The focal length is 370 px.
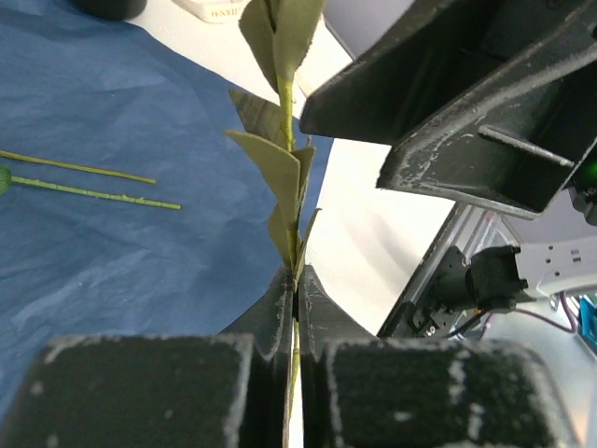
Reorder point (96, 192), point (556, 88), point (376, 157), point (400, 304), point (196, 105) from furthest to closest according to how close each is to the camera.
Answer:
1. point (376, 157)
2. point (400, 304)
3. point (196, 105)
4. point (96, 192)
5. point (556, 88)

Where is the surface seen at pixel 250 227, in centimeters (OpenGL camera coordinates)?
(-6.5, -0.1, -46.3)

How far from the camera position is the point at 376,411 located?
0.098 ft

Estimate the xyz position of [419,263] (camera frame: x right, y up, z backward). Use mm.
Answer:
(196, -62, -609)

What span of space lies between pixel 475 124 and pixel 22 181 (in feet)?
1.313

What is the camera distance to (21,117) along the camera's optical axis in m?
0.372

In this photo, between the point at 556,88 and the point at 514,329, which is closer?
the point at 556,88

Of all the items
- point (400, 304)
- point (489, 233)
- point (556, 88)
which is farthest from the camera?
point (489, 233)

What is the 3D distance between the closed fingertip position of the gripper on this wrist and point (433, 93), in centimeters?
10.6

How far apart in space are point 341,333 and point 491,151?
96 millimetres

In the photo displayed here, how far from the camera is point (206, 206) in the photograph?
0.445m

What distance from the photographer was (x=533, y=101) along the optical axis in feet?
0.429

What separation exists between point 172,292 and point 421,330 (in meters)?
0.363

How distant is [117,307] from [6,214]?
13.3 centimetres

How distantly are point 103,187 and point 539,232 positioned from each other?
0.814 meters

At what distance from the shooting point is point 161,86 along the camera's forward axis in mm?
467

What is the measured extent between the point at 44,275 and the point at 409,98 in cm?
34.9

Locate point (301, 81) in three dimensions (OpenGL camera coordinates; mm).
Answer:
(0, 244, -612)

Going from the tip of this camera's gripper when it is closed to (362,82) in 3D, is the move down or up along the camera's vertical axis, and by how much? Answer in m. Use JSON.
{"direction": "up", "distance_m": 0.074}

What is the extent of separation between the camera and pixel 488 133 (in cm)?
12.2

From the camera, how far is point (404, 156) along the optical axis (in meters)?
0.108

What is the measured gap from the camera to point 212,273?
0.420 meters

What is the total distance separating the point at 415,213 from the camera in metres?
0.646

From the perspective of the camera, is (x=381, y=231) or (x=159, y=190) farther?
(x=381, y=231)

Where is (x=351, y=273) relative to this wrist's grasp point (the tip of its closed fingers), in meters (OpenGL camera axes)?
(0.073, -0.049, -0.375)

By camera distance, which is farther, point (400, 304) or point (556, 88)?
point (400, 304)

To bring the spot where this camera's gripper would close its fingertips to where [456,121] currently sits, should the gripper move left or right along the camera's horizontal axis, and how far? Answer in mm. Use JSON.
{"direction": "right", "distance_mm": 49}
